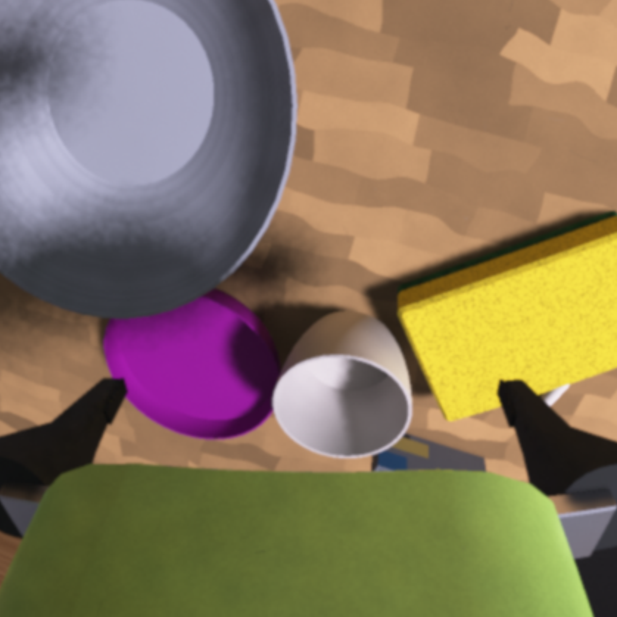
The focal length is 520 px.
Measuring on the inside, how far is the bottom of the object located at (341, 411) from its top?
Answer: 4 centimetres
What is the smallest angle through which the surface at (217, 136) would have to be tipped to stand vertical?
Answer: 51 deg
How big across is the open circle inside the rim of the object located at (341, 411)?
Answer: 6 centimetres
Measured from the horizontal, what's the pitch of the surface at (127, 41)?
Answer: 0 deg
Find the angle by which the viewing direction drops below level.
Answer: 58 deg
